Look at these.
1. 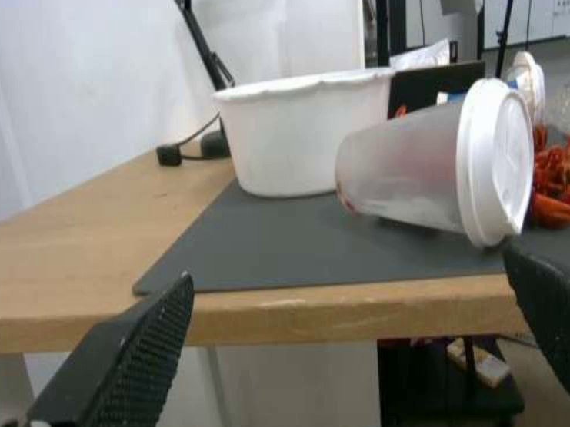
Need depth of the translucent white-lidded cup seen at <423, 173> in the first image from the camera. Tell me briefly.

10.2 inches, roughly.

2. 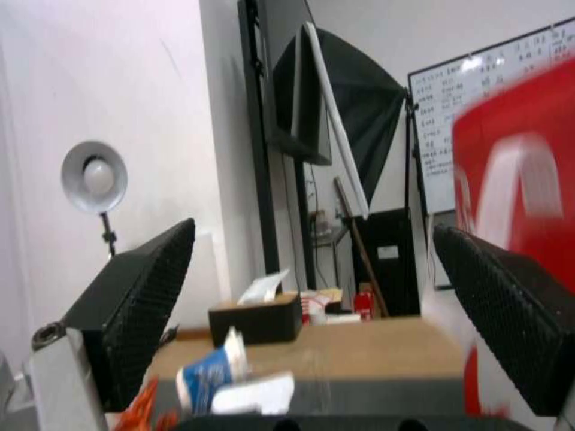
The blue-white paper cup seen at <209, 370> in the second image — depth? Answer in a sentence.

It's 19.6 inches away.

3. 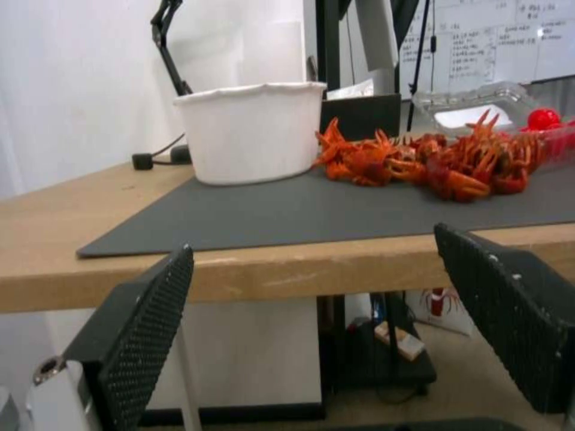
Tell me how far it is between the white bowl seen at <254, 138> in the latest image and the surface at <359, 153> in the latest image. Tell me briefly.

Around 4.9 inches, point to point.

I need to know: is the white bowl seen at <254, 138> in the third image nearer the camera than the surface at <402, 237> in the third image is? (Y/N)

N.

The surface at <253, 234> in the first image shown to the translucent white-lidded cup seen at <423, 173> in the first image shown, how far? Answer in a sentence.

The distance is about 6.4 inches.

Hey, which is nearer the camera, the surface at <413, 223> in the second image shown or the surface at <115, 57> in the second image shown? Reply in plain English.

The surface at <115, 57> in the second image shown, I think.

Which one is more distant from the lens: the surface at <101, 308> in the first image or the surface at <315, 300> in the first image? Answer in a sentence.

The surface at <101, 308> in the first image is the farther one.

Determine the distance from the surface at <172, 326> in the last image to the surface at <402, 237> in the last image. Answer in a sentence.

I get 6.6 inches.

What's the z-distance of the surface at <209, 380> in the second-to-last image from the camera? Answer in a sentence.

The surface at <209, 380> in the second-to-last image sits about 19.4 inches away.

